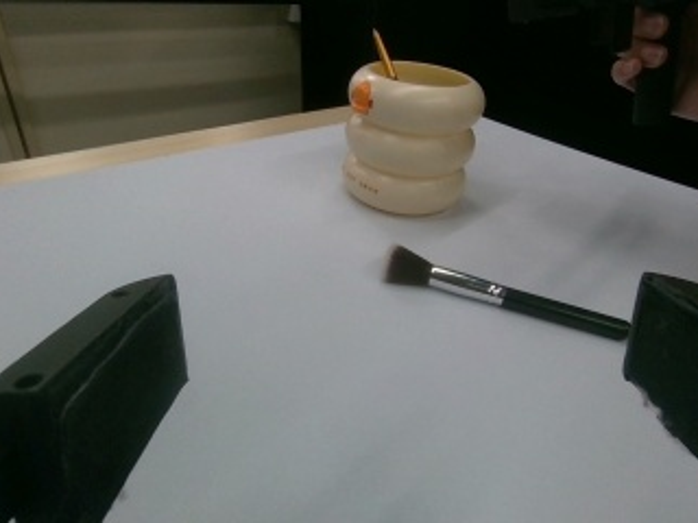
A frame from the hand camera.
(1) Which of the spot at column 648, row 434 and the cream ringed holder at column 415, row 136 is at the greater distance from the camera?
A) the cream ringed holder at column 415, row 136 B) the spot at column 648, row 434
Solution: A)
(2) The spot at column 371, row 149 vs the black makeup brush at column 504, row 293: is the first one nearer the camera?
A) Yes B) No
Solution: B)
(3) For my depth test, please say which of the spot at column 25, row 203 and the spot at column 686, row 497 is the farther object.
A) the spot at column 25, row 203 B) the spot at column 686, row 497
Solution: A)
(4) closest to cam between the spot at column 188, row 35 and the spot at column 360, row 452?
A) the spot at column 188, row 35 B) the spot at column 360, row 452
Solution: B)
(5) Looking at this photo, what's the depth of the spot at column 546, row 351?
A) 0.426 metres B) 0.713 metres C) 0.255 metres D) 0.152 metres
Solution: C)
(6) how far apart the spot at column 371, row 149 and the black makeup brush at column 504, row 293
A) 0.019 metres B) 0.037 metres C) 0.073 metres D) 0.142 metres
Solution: D)
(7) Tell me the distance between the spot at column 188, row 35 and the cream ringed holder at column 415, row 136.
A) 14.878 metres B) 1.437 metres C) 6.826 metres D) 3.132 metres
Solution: B)
